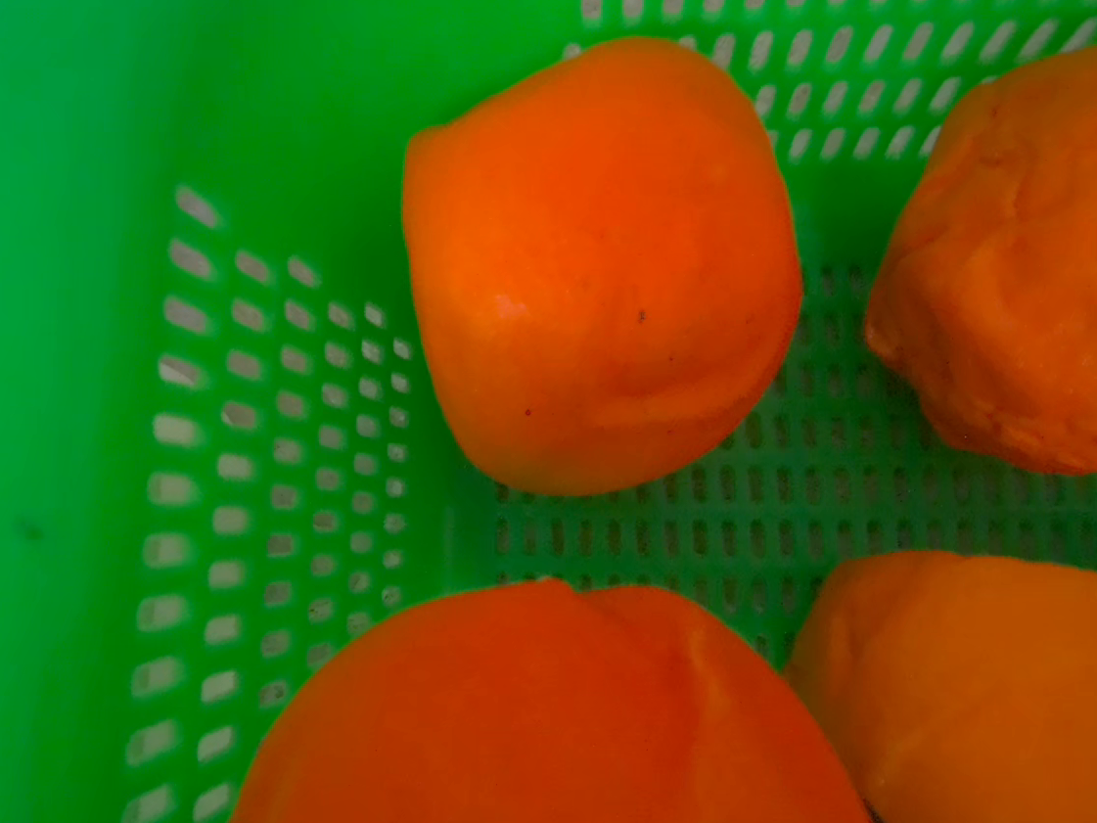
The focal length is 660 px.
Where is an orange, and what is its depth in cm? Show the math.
Pixel: (596, 201)
Edges: (420, 331), (789, 208)
Apparent size = √((789 - 420)² + (331 - 208)²) = 389 px
Actual size ≈ 6.2 cm
Depth = focal length · actual size / apparent size = 660 · 6.2 / 389 = 10.5 cm
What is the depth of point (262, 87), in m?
0.098
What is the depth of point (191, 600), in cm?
9.3
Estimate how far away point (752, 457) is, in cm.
15.8
